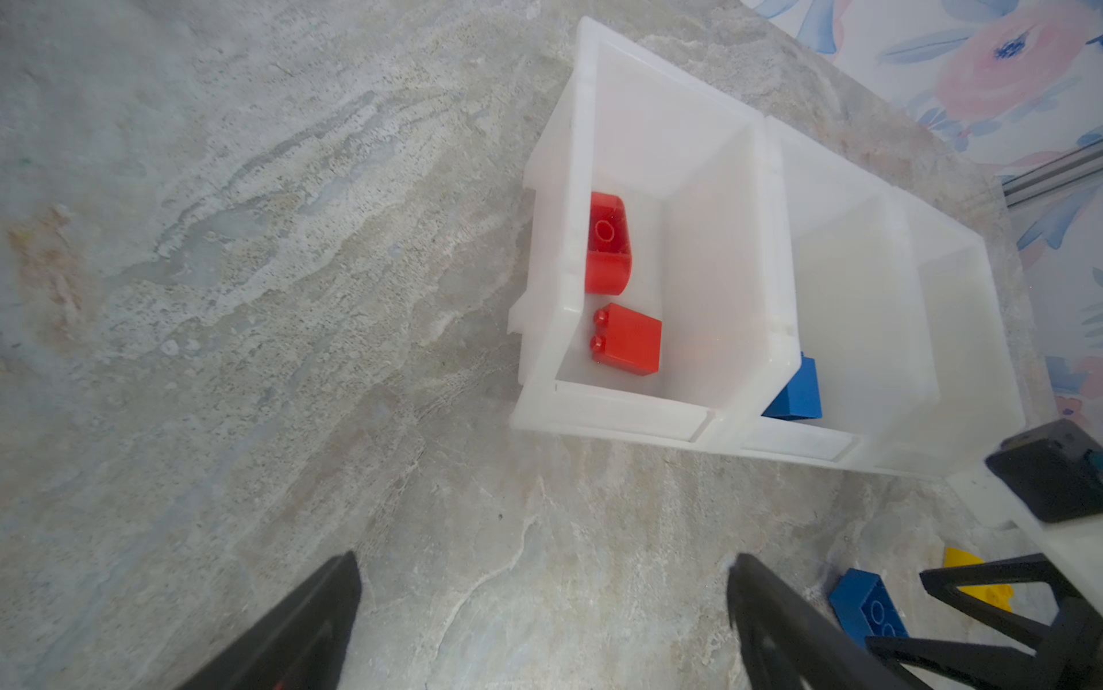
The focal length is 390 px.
Q1. Identify the direction, left or right, in which the blue lego at pixel (859, 600) must move to be horizontally centred in the picture. Answer in JSON.
A1. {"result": "left"}

Q2. To bring the red lego at pixel (626, 341) over to the blue lego at pixel (859, 600), does the robot need to move it down or up in the image? Answer in JSON.
A2. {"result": "down"}

Q3. To bring the red lego at pixel (626, 341) to the blue lego at pixel (859, 600), should the robot move it toward the left or the right side of the image? Answer in JSON.
A3. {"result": "right"}

Q4. Is the red lego at pixel (626, 341) narrow enough for fingers limited to a 3 in opening? Answer in JSON.
A4. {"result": true}

